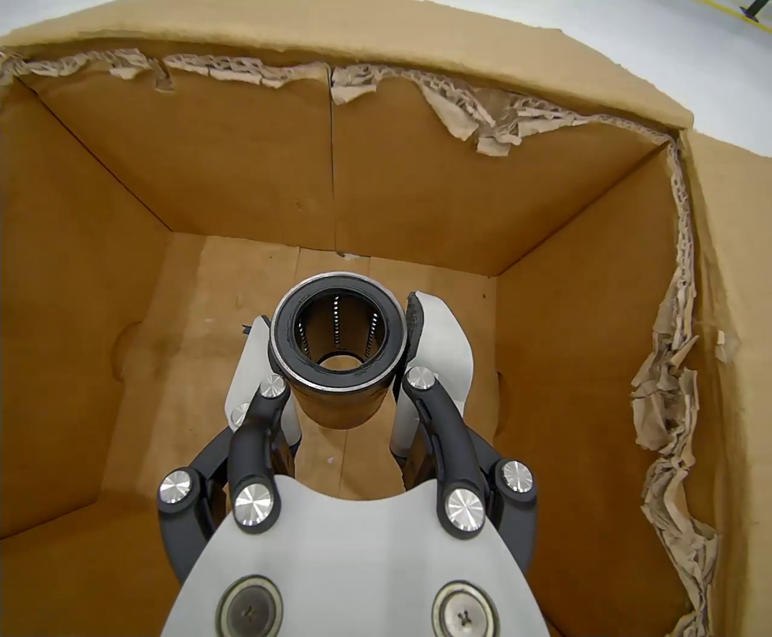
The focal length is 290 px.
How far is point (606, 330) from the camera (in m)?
0.134
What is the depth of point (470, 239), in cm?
20.8
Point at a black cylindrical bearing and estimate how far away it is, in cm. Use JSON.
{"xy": [330, 315], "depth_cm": 12.1}
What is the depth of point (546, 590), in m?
0.142
